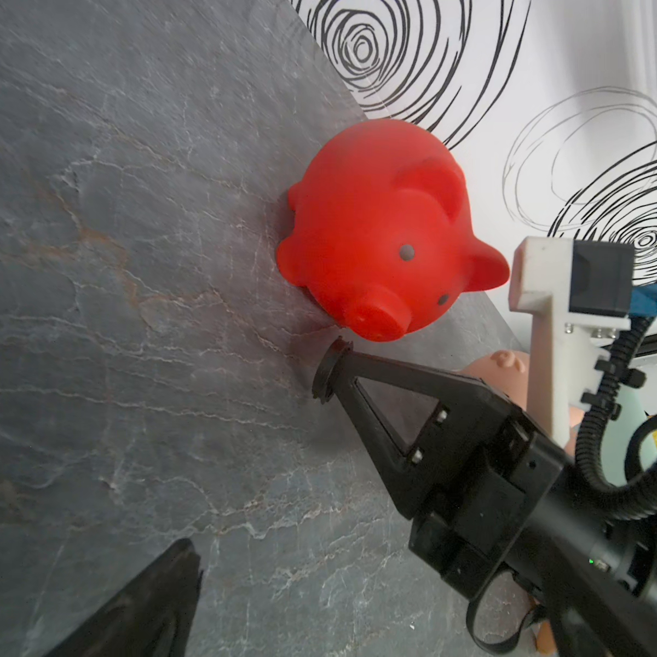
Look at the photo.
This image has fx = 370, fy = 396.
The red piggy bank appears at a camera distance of 16.9 cm.
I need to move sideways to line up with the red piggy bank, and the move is 0.7 cm right.
